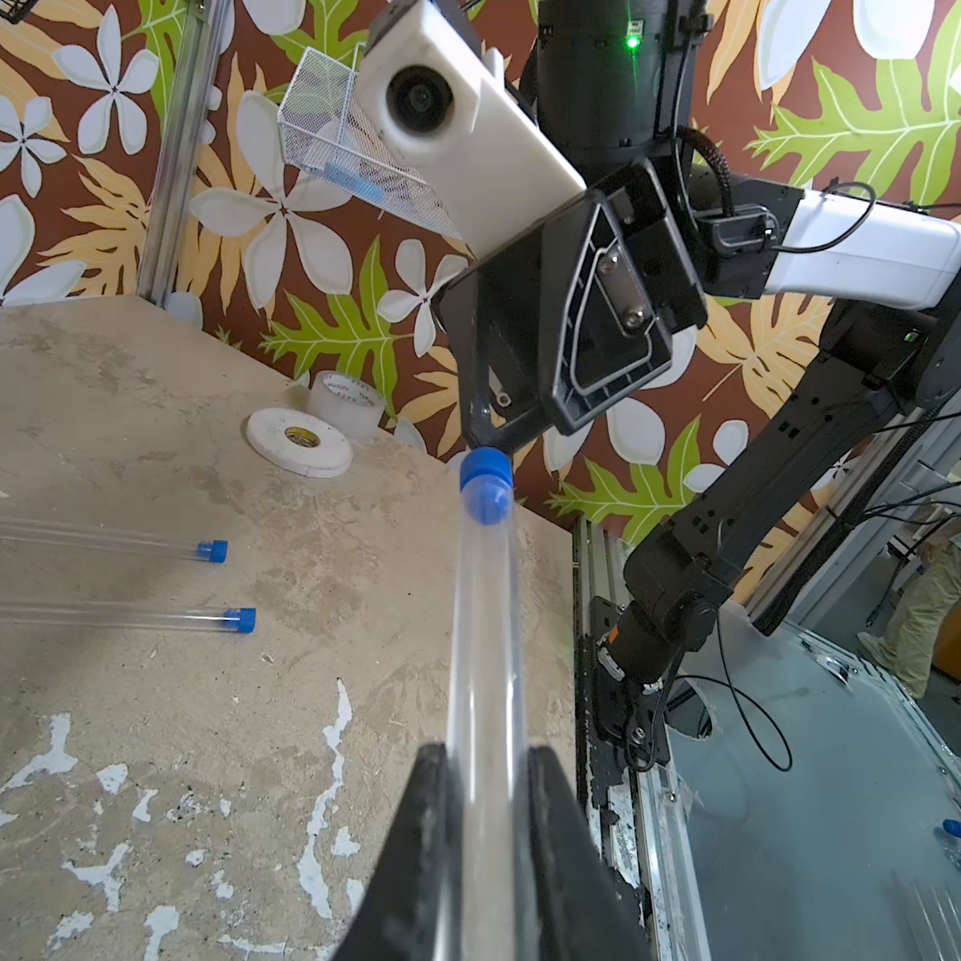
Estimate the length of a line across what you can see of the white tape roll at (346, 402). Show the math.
Real size ≈ 9.1 cm
Edge pixels: (311, 388), (378, 421)
Size in pixels = √((378 − 311)² + (421 − 388)²) = 75 px
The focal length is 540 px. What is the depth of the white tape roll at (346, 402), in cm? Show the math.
Depth = focal length × real size / size in pixels = 540 × 9.1 / 75 = 65.5 cm
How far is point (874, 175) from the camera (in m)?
0.630
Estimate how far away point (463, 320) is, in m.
0.201
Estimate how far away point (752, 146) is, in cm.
63.9
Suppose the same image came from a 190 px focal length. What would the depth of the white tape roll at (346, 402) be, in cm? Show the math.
Depth = focal length × real size / size in pixels = 190 × 9.1 / 75 = 23.1 cm
